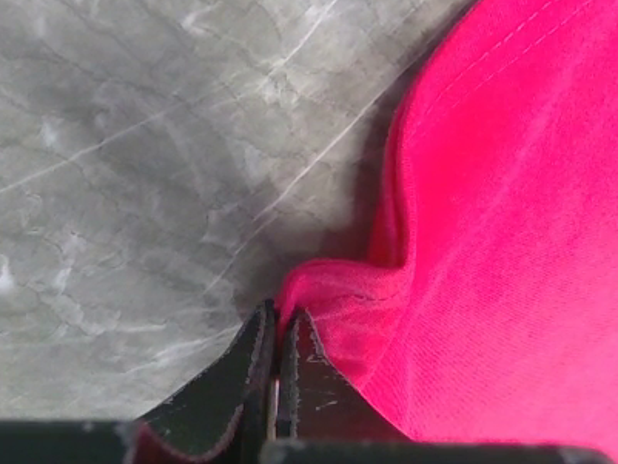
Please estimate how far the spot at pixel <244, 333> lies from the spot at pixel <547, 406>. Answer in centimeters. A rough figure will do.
~18 centimeters.
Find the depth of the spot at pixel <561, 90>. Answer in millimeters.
~147 millimeters.
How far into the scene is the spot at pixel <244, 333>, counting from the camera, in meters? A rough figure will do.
~0.12 meters.
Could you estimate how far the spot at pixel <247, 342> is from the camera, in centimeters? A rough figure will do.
~11 centimeters.
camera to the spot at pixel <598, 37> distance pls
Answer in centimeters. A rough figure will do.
~14 centimeters.
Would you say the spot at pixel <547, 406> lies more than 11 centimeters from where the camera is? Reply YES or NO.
YES.
